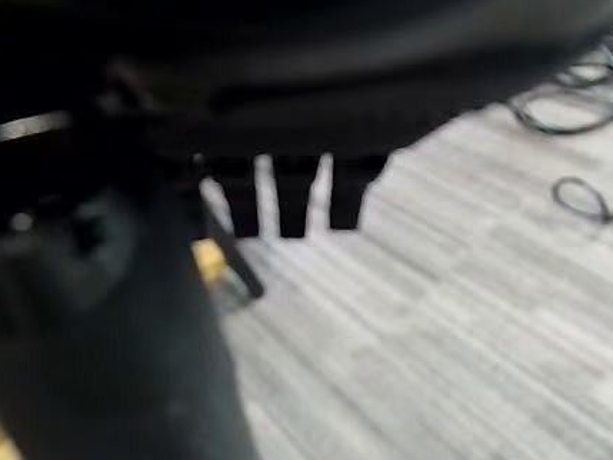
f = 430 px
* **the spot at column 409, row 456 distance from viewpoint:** 19.5 inches.
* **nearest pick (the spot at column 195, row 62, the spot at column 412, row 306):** The spot at column 195, row 62.
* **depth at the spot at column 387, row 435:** 20.2 inches.
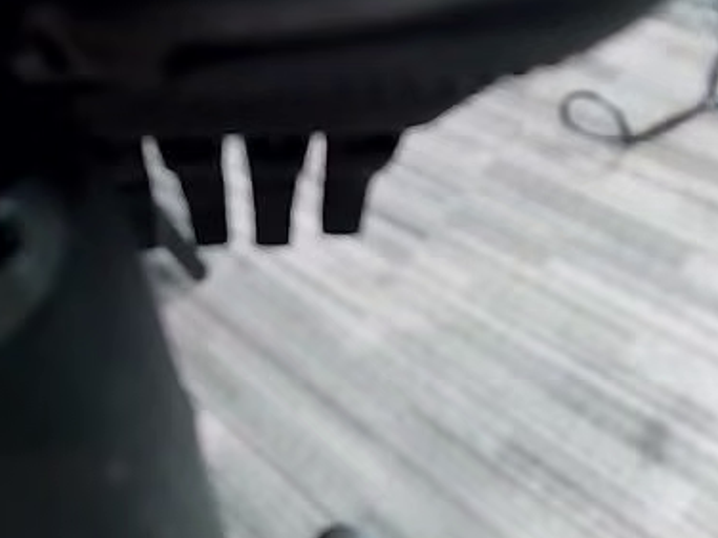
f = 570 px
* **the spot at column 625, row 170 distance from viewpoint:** 25.0 inches.
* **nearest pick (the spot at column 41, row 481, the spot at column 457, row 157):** The spot at column 41, row 481.
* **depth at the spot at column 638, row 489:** 20.4 inches.
